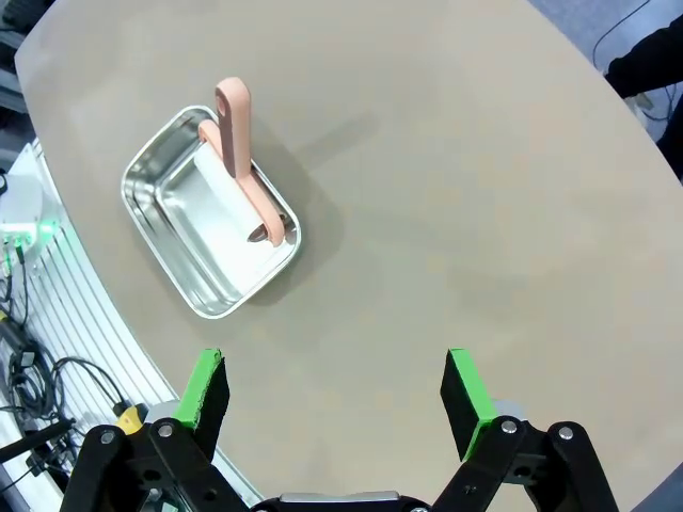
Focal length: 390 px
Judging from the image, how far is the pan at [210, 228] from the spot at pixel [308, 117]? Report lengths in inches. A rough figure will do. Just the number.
6
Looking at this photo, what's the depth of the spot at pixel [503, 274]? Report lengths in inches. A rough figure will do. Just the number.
13
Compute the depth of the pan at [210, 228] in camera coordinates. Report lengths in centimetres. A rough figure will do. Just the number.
39
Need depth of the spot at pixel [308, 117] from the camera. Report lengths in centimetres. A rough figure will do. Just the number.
37
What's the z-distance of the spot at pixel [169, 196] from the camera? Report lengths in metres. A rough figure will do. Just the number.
0.39
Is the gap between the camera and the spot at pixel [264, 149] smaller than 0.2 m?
no
